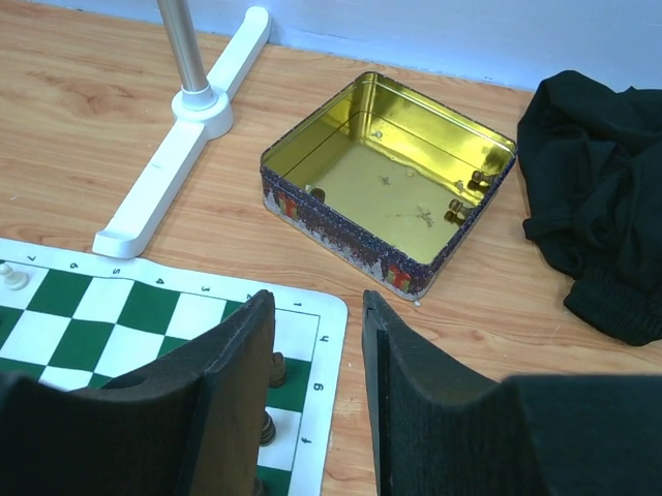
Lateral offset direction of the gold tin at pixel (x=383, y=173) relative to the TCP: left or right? My answer: right.
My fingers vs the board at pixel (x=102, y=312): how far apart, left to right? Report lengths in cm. Just about 17 centimeters left.
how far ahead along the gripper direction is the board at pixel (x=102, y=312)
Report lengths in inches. 4 inches in the pointing direction.
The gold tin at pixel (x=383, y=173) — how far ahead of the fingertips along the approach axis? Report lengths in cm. Estimated 26 centimeters.
